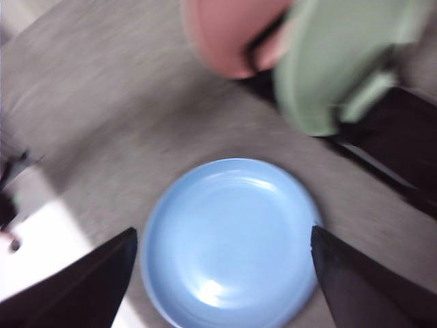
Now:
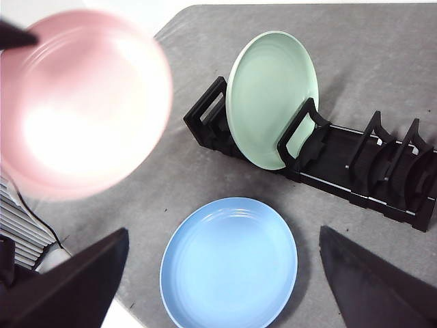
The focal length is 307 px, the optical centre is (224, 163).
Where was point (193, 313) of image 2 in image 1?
[180, 291]
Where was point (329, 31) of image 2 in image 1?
out of view
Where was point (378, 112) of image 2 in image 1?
out of view
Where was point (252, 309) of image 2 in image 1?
[252, 305]
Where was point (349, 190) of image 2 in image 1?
[411, 188]
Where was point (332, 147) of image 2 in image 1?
[398, 120]
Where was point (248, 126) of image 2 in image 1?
[300, 72]
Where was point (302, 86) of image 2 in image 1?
[385, 23]
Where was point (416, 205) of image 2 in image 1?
out of view
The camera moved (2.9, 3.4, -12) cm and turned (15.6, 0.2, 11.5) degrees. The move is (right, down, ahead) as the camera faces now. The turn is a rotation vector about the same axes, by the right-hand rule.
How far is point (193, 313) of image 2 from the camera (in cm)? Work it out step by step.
In image 1: (180, 291)
Lens distortion: small
With the camera's turn undone = (180, 291) rotated by (-15.6, -0.2, -11.5) degrees = (211, 413)
Disparity in y = 413 - 313 = 100 px
Pixels from centre = 413 - 163 = 250 px
Depth = (focal length · move down - pixels from centre · move ahead) / disparity = (307 · 3.4 - 250 · (-12)) / 100 = (1043.8 - (-3000)) / 100 = 4043.8 / 100 = 40.4 cm
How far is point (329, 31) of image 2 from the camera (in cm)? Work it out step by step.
In image 1: out of view, so can't triangulate
Depth by eye ≈ 68.9 cm
